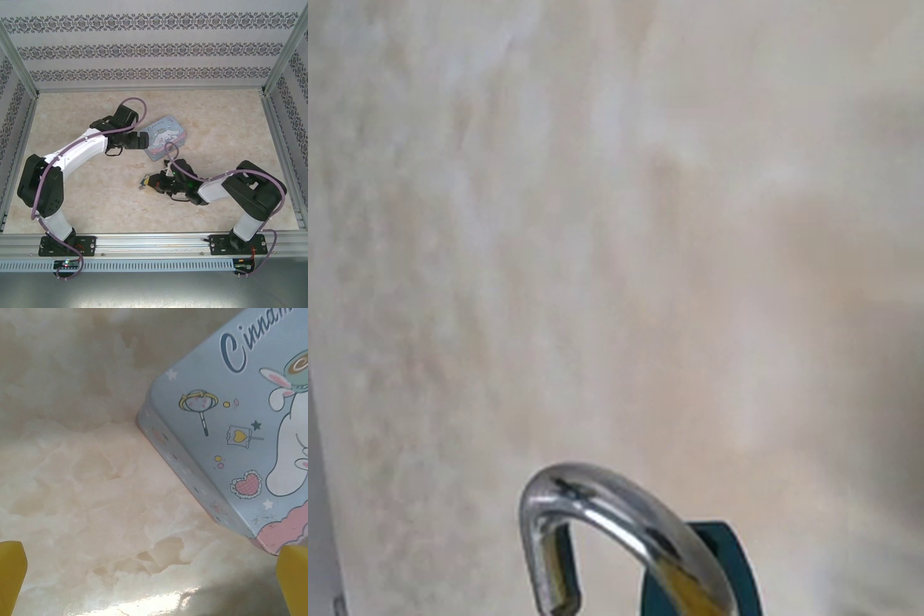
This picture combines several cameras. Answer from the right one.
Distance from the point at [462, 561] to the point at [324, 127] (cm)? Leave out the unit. 20
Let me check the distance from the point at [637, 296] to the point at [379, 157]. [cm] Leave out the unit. 19
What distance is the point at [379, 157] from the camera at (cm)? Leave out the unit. 34
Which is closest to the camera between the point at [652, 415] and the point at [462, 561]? point at [652, 415]
